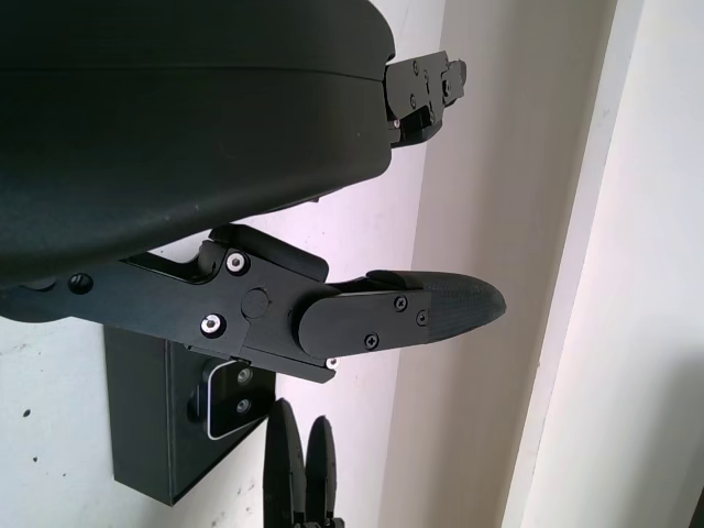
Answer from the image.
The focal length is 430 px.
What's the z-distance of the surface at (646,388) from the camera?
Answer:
Approximately 0.597 metres
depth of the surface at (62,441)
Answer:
Approximately 0.178 metres
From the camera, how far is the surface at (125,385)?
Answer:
Approximately 0.188 metres
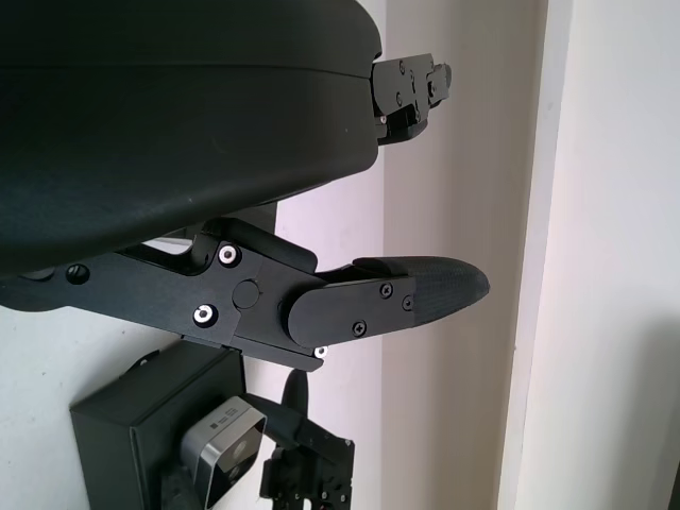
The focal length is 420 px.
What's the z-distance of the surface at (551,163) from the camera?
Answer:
Approximately 0.567 metres
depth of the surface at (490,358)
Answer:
Approximately 0.670 metres
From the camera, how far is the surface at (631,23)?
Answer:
Approximately 0.530 metres
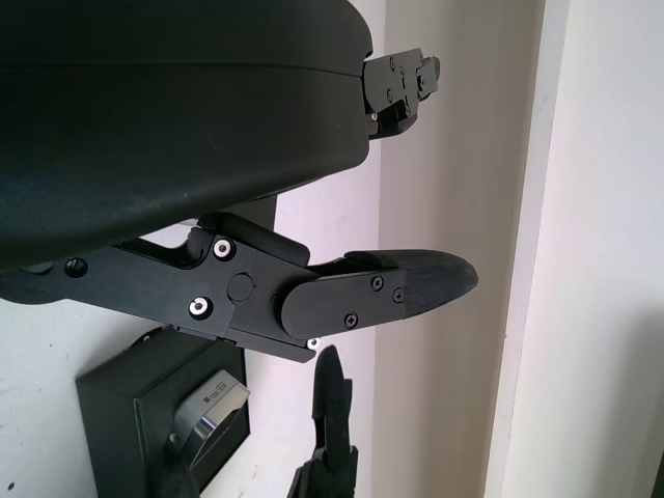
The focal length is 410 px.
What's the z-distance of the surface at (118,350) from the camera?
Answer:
Approximately 0.213 metres
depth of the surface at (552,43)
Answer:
Approximately 0.542 metres
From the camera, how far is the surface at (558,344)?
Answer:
Approximately 0.626 metres
